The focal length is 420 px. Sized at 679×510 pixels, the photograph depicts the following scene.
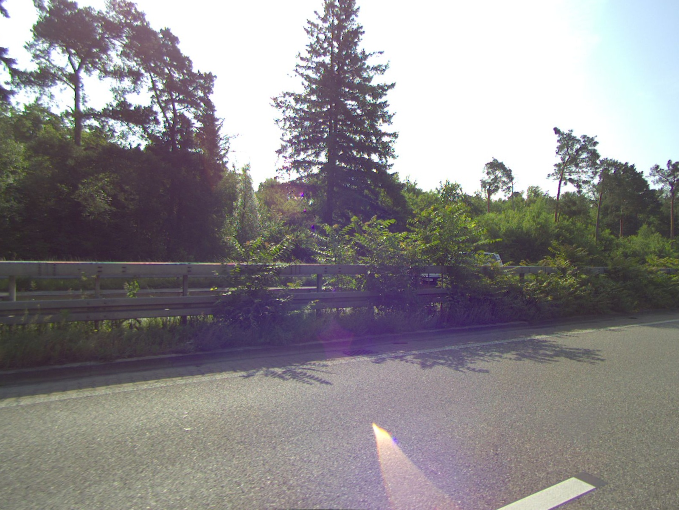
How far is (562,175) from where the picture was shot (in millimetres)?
59599

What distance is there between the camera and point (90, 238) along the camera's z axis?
90.6 feet

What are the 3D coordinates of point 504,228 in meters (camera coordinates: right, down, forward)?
(20.36, -3.20, 52.65)

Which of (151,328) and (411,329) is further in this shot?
(411,329)

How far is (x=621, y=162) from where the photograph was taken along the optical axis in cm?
7351

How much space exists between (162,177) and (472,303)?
99.4ft

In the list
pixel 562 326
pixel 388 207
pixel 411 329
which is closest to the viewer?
pixel 411 329

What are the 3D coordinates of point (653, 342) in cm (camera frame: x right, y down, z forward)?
(582, 156, 799)

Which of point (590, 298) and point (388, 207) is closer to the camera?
point (590, 298)

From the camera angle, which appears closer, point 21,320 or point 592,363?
point 21,320

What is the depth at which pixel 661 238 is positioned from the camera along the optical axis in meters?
72.1

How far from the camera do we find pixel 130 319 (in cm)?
673

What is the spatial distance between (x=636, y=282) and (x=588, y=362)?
10.1m

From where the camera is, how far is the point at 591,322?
10.5 metres

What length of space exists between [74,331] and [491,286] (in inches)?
347

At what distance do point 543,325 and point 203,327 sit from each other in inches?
297

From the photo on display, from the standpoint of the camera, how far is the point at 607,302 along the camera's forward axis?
12.5m

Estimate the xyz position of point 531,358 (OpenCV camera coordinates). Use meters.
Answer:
(2.94, 1.52, 6.51)

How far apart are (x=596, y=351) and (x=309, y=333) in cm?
475

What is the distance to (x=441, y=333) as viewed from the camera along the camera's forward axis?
8576mm

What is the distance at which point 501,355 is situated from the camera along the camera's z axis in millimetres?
6634

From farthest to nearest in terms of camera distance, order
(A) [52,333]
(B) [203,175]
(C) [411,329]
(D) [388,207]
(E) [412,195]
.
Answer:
1. (E) [412,195]
2. (D) [388,207]
3. (B) [203,175]
4. (C) [411,329]
5. (A) [52,333]

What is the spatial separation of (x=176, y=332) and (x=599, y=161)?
74.8 meters
